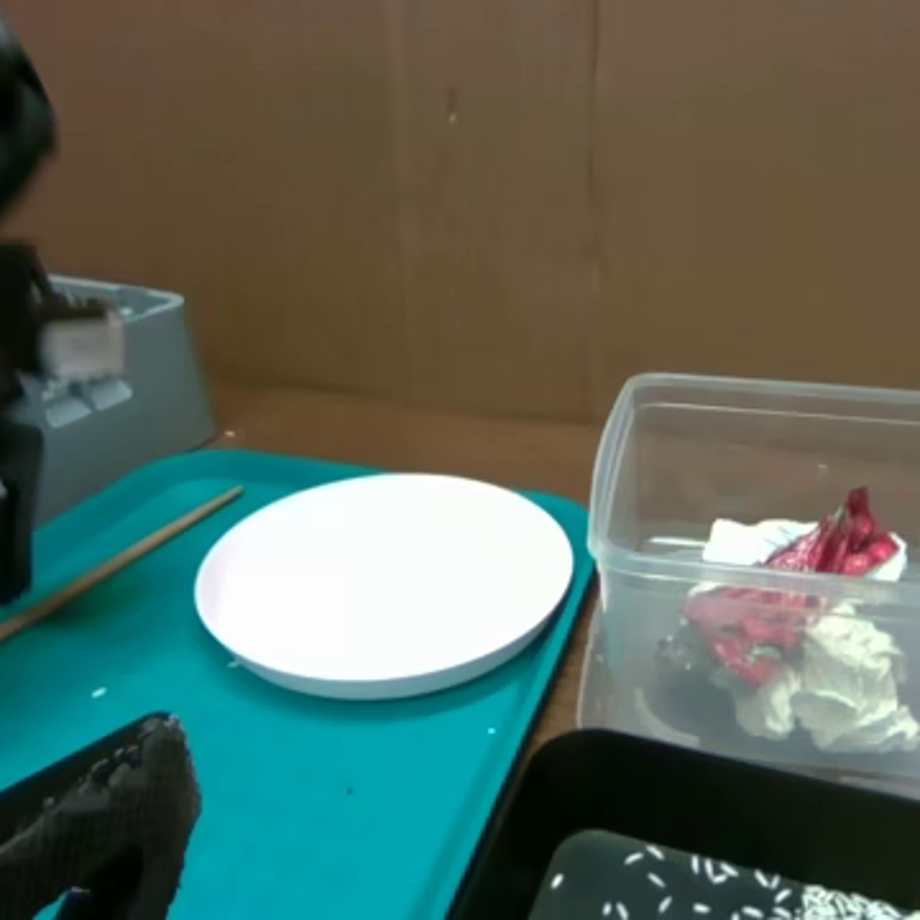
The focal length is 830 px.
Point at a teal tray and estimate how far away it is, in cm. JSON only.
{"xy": [351, 788], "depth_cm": 31.7}
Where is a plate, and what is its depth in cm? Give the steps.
Pixel: (384, 583)
Endpoints: (198, 587), (566, 587)
Size in the image = 566 − 198 = 368 px
True size ≈ 17.7 cm
Depth = focal length × true size ÷ size in the image = 830 × 17.7 ÷ 368 = 39.9 cm
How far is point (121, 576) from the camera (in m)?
0.437
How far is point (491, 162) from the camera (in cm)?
58.1
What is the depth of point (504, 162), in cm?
57.9
